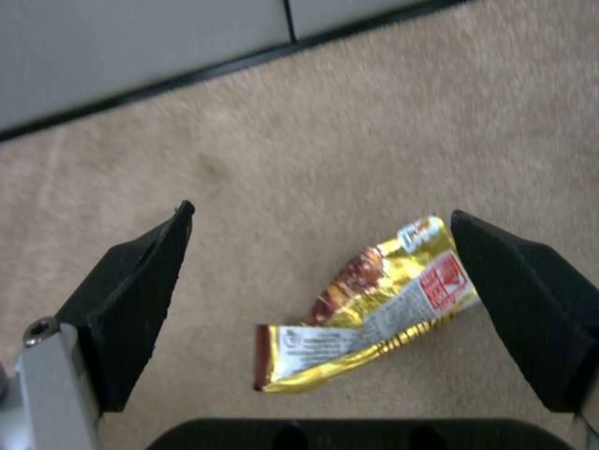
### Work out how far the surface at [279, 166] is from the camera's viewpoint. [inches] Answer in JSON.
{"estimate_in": 13.2}

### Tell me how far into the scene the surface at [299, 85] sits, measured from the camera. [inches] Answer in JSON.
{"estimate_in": 14.7}

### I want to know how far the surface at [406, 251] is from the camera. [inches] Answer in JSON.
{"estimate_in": 9.8}

